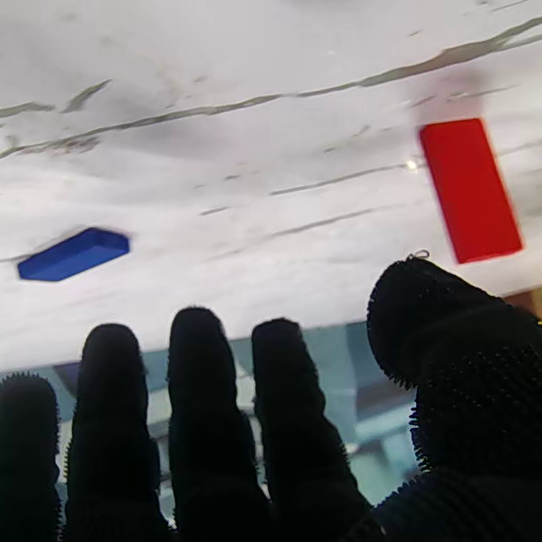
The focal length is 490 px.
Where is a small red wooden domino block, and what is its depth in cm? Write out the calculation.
Position in the image: (456, 145)
Endpoints: (450, 122), (491, 257)
Size in the image = sqrt((491 - 450)^2 + (257 - 122)^2) = 141 px
True size ≈ 4.4 cm
Depth = focal length * true size / size in the image = 490 * 4.4 / 141 = 15.3 cm
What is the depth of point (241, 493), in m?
0.110
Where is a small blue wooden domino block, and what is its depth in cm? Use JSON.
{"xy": [96, 245], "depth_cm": 17.3}
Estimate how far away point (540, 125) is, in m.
0.169
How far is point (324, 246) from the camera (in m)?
0.266
